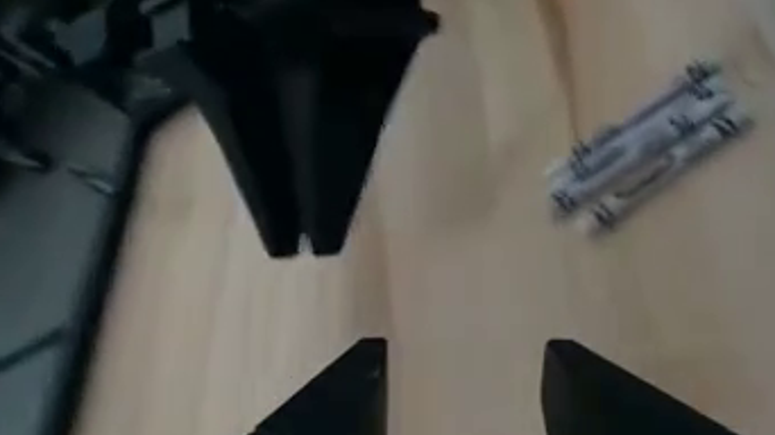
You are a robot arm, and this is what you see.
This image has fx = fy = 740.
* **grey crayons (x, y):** (649,141)
